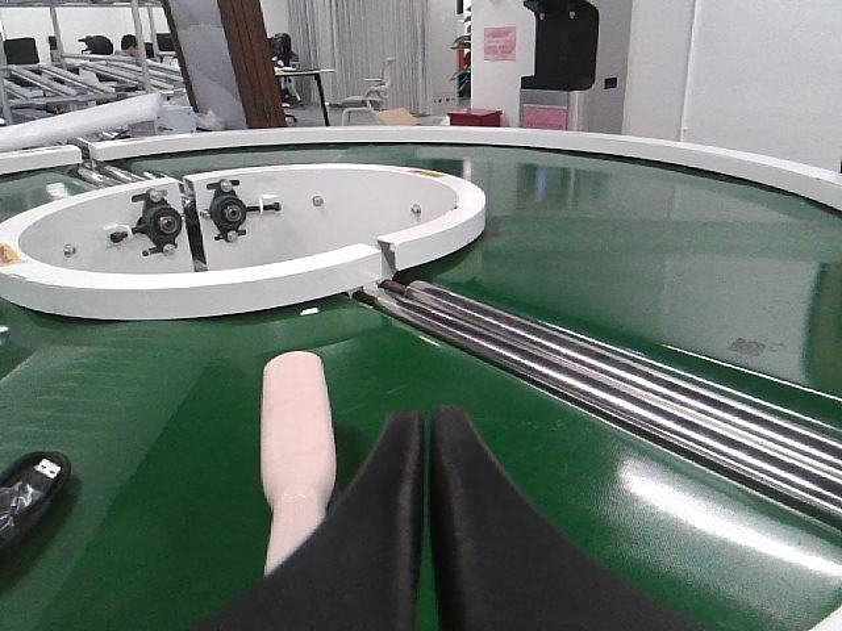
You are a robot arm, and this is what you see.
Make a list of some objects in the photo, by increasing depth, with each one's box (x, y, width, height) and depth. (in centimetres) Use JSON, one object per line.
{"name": "metal rod", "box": [375, 293, 467, 233], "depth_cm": 37.5}
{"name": "black metal part", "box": [111, 189, 72, 67], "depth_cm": 102.9}
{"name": "black metal part", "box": [207, 179, 42, 62], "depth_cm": 111.0}

